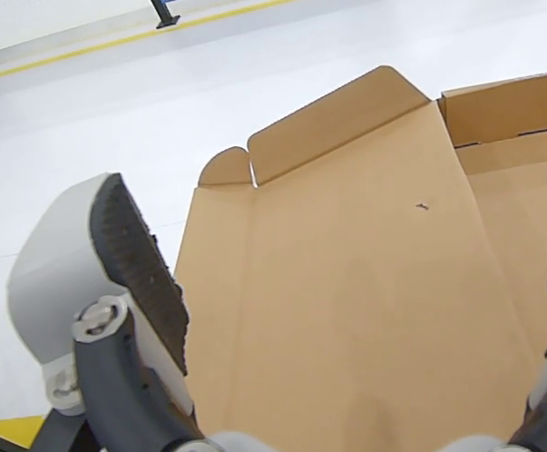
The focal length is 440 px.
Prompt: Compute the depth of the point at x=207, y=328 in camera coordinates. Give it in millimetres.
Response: 358 mm

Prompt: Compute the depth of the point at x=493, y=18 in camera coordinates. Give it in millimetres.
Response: 1799 mm

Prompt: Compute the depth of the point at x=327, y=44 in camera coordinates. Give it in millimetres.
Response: 2044 mm

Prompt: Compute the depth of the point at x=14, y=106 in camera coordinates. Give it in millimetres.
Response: 2512 mm

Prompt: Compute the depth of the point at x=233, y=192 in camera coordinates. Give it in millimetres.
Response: 455 mm

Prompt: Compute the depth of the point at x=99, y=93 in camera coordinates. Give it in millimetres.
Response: 2326 mm

